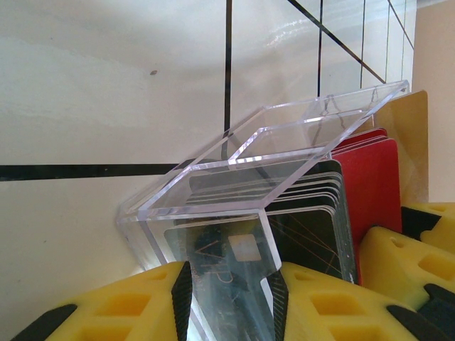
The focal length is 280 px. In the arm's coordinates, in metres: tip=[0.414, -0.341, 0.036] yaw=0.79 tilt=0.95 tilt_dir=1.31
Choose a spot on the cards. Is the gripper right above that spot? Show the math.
Cards: at (313, 213)
Going straight down, the gripper lands at: (230, 274)
Offset right in the picture ≈ 0.005 m
Offset up in the picture ≈ 0.023 m
Picture right, in the arm's axes = (cos(yaw), sin(yaw)) = (cos(0.79), sin(0.79)) = (0.704, 0.710)
Picture up, in the arm's axes = (-sin(yaw), cos(yaw)) = (-0.710, 0.704)
Move = offset right · picture right + offset up · picture up = 0.005 · (0.704, 0.710) + 0.023 · (-0.710, 0.704) = (-0.013, 0.020) m
Goal = tip + move = (0.414, -0.341) + (-0.013, 0.020) = (0.401, -0.321) m
Distance to move = √((-0.013)² + 0.020²) = 0.024 m
Lined up (within 0.02 m)? 0.024 ≥ 0.02, so no
